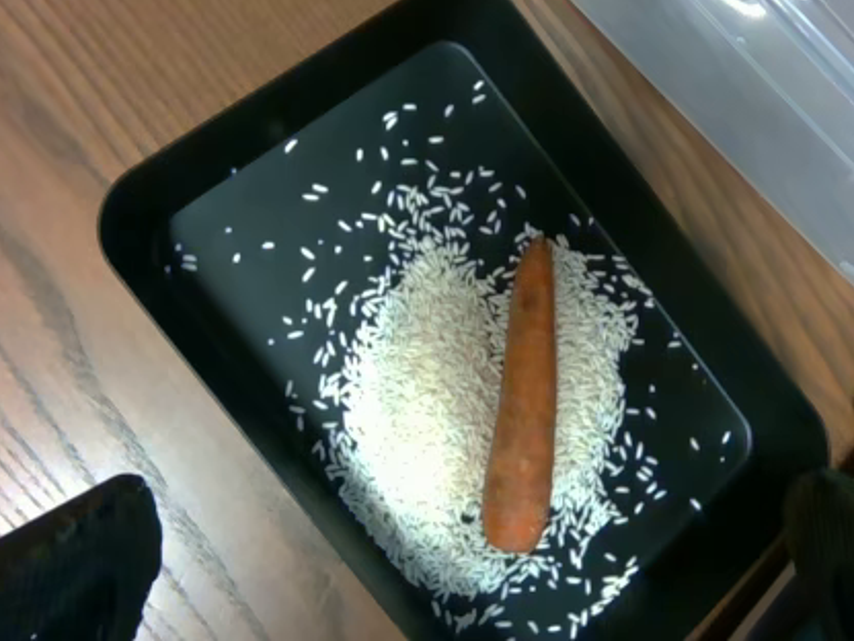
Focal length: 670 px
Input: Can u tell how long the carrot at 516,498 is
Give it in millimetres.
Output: About 128 millimetres, I think.
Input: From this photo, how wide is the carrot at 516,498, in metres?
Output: About 0.021 metres, judging by the image.
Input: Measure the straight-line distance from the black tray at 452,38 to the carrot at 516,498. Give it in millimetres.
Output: It's about 201 millimetres.
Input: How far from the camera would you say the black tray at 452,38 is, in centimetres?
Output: Somewhere near 30.3 centimetres.
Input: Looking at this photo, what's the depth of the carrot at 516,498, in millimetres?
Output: Its depth is about 262 millimetres.
